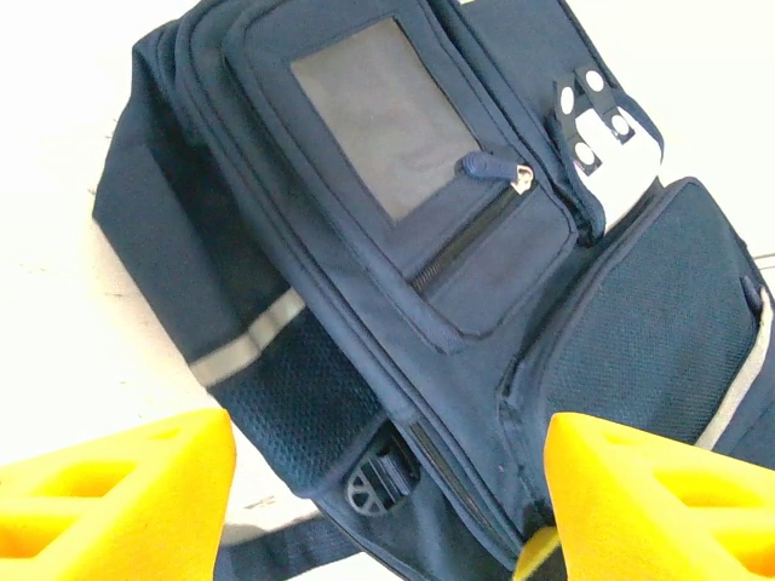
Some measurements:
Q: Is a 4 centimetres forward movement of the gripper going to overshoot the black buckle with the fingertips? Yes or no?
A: no
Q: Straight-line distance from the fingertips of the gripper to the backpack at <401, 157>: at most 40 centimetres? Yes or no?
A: yes
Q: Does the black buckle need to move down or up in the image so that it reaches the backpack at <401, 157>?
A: up
